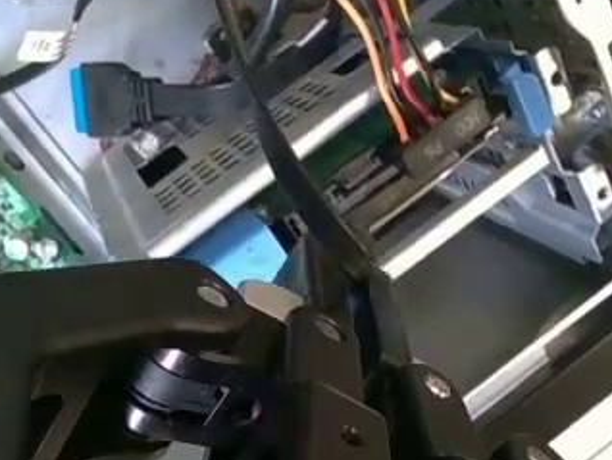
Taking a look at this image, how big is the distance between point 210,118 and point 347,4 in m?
0.08

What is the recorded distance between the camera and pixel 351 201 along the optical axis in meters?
0.19

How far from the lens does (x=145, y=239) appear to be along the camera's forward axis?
0.19m

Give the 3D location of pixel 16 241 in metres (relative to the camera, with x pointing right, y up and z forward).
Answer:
(-0.111, -0.005, 0.293)

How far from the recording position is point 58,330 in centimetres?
8.9

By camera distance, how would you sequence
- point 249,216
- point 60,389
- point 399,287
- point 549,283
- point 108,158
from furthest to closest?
point 399,287, point 108,158, point 549,283, point 249,216, point 60,389

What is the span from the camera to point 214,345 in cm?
10.7

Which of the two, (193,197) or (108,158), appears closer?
(193,197)

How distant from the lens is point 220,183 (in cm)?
19.4

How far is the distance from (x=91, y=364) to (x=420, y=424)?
0.05 metres

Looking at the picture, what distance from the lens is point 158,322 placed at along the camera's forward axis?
10.1 centimetres

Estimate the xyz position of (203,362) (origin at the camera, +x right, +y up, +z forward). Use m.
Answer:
(-0.014, -0.019, 0.105)

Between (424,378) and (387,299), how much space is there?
2.4cm

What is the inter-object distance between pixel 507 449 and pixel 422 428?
16 mm

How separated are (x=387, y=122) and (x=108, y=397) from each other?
0.376ft

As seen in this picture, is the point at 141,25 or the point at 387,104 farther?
the point at 141,25

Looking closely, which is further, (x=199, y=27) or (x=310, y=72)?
(x=199, y=27)

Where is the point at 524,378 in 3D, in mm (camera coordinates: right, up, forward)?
(60, -41, 206)

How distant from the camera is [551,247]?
243mm

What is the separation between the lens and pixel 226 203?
0.606 ft

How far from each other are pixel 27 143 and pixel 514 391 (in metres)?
0.21

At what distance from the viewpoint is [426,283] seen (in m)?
0.29

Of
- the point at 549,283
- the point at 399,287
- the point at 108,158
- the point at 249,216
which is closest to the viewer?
the point at 249,216
